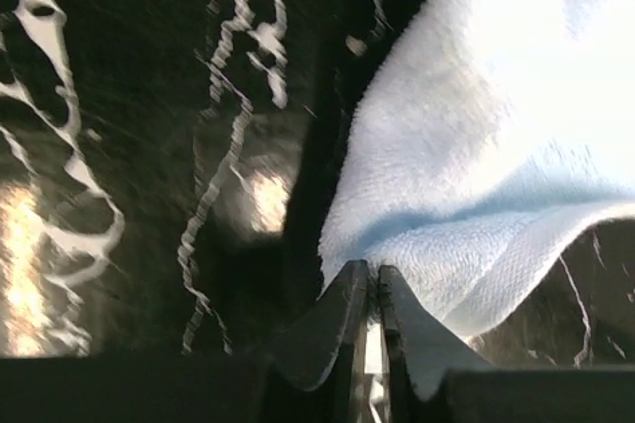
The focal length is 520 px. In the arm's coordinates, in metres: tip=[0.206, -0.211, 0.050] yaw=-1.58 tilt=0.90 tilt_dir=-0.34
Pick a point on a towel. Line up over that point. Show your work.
Towel: pixel (596, 31)
Spot straight below the gripper: (373, 281)
Error right in the image ~ 0.093 m
Error up in the image ~ 0.088 m
Image right, in the arm's axes = (cos(yaw), sin(yaw)) = (cos(-1.58), sin(-1.58)) = (-0.009, -1.000)
Image up, in the arm's axes = (-sin(yaw), cos(yaw)) = (1.000, -0.009)
Move = error right * image right + error up * image up = 0.093 * (-0.009, -1.000) + 0.088 * (1.000, -0.009) = (0.087, -0.094) m
Goal = tip + move = (0.206, -0.211) + (0.087, -0.094) = (0.293, -0.305) m
Distance to move = sqrt(0.087**2 + (-0.094)**2) = 0.128 m
Lined up already (within 0.02 m)? 0.128 >= 0.02, so no
